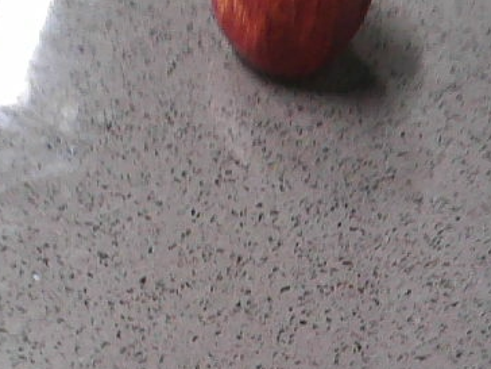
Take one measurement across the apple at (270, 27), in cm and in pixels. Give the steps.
True span: about 5.9 cm
Endpoints: (221, 27), (358, 27)
Apparent span = 358 - 221 = 137 px
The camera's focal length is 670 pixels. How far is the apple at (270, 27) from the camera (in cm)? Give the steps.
Depth = focal length * true span / apparent span = 670 * 5.9 / 137 = 28.9 cm
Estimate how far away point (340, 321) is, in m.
0.257
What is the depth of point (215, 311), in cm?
25.5
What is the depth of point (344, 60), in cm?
31.9
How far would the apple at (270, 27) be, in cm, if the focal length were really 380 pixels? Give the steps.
Depth = focal length * true span / apparent span = 380 * 5.9 / 137 = 16.4 cm
